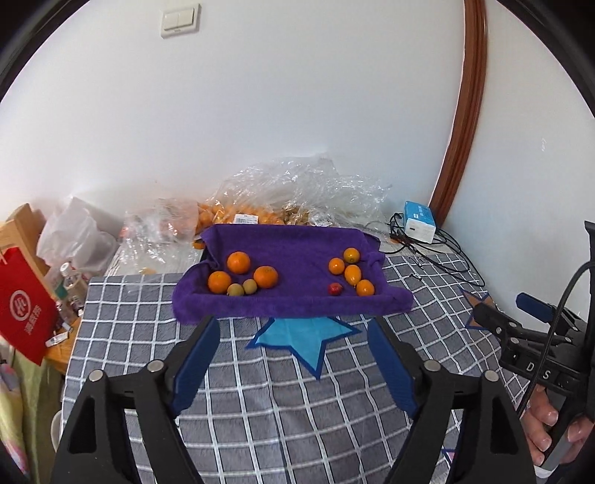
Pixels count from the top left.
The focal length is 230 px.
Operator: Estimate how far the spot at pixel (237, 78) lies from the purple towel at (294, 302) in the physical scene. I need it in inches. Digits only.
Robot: 19.6
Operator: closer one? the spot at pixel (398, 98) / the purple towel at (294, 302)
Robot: purple towel at (294, 302)
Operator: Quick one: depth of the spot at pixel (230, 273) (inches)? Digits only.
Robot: 16.1
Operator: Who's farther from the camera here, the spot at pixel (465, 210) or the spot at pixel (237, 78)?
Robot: spot at pixel (465, 210)
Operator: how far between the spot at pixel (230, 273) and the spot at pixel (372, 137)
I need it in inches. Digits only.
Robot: 19.8
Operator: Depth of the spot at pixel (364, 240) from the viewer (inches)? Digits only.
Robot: 19.1
